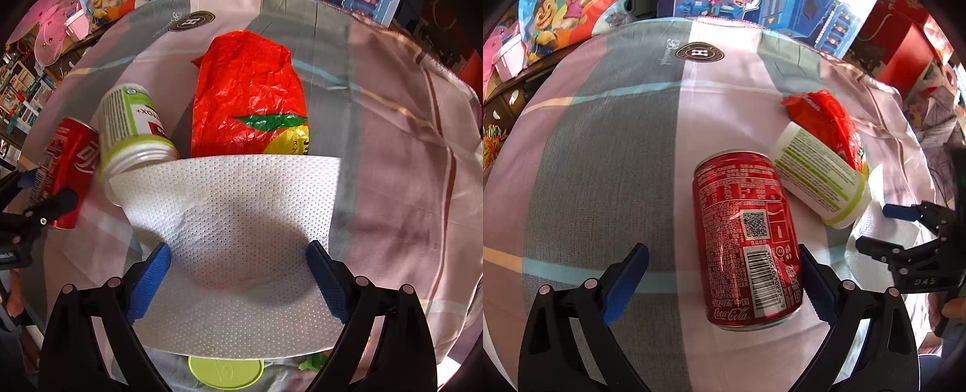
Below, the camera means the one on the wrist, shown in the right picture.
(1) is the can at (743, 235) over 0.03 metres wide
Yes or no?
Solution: Yes
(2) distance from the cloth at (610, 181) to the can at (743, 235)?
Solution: 0.118 metres
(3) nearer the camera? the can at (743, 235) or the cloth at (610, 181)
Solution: The can
